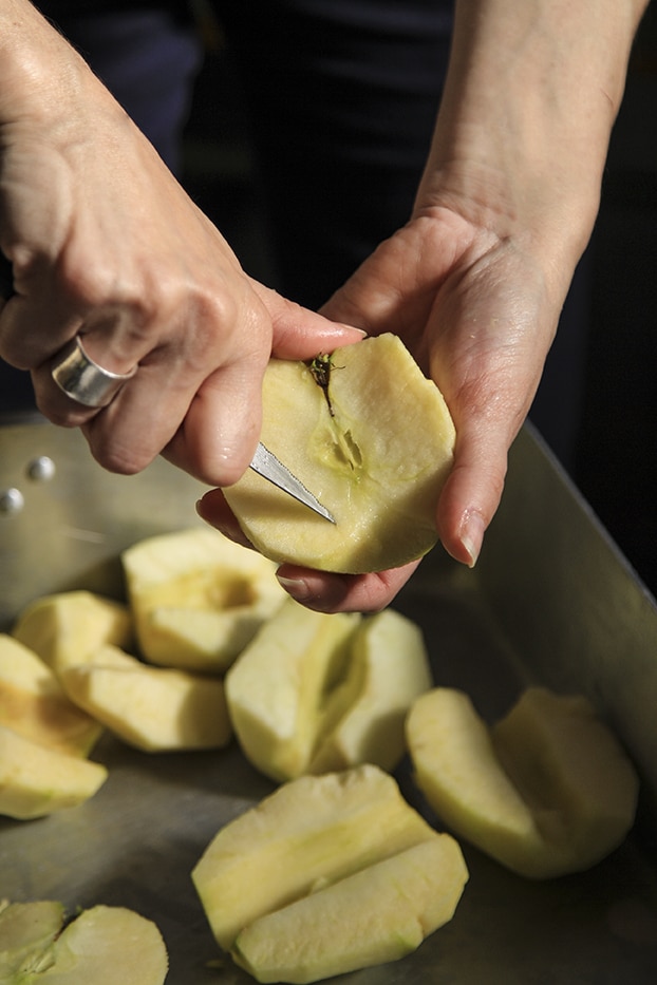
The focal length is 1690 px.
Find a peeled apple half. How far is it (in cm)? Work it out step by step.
Location: (351, 460)
Edge pixels: (315, 566), (391, 336)
Span in pixels = sqrt((391 - 315)^2 + (566 - 336)^2) = 242 px
True span ≈ 7.1 cm
Depth = focal length * true span / span in pixels = 1690 * 7.1 / 242 = 49.6 cm
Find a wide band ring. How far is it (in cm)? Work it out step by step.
Location: (86, 376)
Edge pixels: (55, 358), (115, 394)
Span in pixels = sqrt((115 - 55)^2 + (394 - 358)^2) = 70 px
True span ≈ 1.8 cm
Depth = focal length * true span / span in pixels = 1690 * 1.8 / 70 = 43.5 cm
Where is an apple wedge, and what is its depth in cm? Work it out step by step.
Location: (317, 866)
Edge pixels: (201, 900), (458, 851)
Span in pixels = sqrt((458 - 201)^2 + (900 - 851)^2) = 262 px
True span ≈ 8.1 cm
Depth = focal length * true span / span in pixels = 1690 * 8.1 / 262 = 52.2 cm
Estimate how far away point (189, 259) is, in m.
0.43
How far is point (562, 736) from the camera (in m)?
0.56
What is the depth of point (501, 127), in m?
0.58
